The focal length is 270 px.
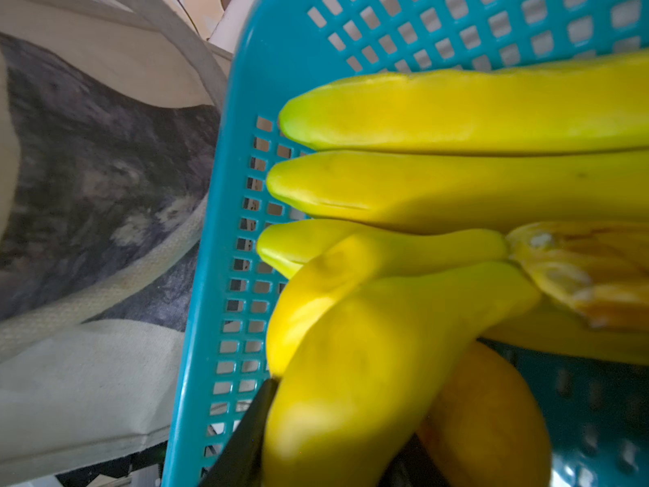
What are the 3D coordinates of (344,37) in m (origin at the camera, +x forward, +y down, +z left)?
(0.125, -0.090, -0.009)

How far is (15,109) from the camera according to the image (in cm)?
11.2

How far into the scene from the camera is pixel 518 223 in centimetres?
9.1

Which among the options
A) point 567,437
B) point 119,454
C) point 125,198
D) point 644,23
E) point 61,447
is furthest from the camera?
point 119,454

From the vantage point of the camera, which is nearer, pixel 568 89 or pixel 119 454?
pixel 568 89

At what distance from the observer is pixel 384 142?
10.9 cm

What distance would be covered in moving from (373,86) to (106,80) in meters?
0.167

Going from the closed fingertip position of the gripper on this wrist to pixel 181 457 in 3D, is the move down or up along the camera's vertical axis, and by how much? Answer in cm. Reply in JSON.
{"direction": "down", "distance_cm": 5.6}

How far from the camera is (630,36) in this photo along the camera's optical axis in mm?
87

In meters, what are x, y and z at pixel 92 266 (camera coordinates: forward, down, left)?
(0.141, 0.011, 0.120)

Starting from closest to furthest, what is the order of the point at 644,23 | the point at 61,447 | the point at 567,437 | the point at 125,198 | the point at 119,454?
the point at 644,23
the point at 567,437
the point at 125,198
the point at 61,447
the point at 119,454

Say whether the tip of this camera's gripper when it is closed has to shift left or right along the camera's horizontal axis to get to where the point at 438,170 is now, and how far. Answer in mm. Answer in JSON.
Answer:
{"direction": "right", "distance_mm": 43}

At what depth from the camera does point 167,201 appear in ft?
0.504

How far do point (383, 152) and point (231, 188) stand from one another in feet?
0.268

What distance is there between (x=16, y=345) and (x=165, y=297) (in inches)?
3.16

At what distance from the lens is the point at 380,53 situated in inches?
4.98

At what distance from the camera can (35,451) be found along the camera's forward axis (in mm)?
171

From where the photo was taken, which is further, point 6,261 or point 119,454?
point 119,454

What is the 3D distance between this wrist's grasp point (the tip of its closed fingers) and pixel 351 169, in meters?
0.078

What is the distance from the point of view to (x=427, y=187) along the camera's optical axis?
0.099 metres

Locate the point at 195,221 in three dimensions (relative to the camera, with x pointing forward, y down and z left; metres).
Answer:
(0.155, -0.012, 0.074)

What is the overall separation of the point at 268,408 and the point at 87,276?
128 mm

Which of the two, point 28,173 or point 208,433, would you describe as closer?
point 28,173

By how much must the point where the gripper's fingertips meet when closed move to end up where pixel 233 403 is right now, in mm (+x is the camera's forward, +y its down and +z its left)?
(58, 35, 50)

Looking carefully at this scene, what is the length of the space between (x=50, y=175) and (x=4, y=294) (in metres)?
0.050

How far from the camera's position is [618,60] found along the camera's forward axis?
0.081 meters

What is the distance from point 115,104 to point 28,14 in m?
0.083
